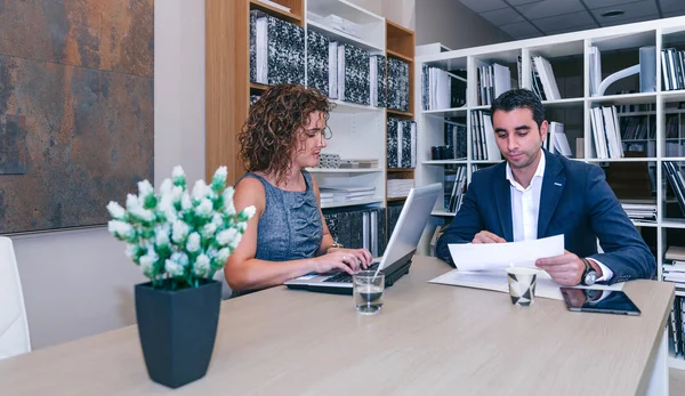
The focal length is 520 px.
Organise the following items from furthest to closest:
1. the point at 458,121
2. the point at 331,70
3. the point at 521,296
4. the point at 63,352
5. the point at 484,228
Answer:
the point at 458,121
the point at 331,70
the point at 484,228
the point at 521,296
the point at 63,352

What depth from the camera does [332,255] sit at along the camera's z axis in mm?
1495

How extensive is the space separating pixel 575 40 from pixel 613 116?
494 millimetres

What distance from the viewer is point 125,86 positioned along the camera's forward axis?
2117 mm

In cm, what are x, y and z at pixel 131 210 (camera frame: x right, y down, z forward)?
(-30, 2, 74)

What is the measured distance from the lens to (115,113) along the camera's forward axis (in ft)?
6.85

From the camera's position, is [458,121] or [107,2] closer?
[107,2]

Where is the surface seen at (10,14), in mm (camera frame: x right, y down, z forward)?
(-1125, -623, 1771)

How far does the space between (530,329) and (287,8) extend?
2.15 m

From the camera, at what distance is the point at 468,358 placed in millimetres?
900

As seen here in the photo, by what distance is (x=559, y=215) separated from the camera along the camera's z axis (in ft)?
5.99

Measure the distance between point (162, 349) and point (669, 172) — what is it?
114 inches

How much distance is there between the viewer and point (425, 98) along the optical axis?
374cm

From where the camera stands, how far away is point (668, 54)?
9.18 feet

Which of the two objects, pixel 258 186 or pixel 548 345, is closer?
pixel 548 345

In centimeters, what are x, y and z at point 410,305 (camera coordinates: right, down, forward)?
(16, 26, 127)

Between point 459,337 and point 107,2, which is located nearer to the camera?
point 459,337

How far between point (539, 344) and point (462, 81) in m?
3.03

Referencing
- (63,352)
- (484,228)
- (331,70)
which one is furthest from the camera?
(331,70)

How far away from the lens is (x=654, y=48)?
112 inches

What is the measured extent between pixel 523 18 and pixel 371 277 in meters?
5.09

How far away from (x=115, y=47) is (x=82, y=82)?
0.70ft

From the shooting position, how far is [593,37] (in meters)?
3.01
